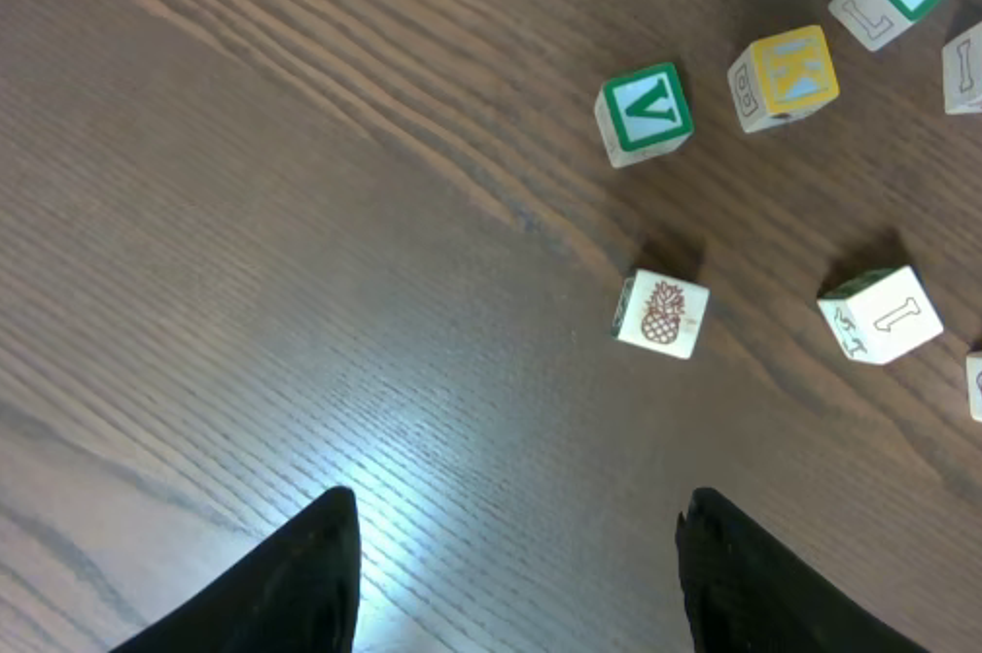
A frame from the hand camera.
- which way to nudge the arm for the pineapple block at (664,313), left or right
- Right
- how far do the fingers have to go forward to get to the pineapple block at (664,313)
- Approx. 15.4 centimetres
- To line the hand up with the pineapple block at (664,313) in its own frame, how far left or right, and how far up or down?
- Right: 6.0 centimetres, down: 4.2 centimetres
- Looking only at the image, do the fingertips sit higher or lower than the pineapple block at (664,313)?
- Lower
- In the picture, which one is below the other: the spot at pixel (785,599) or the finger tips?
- The spot at pixel (785,599)
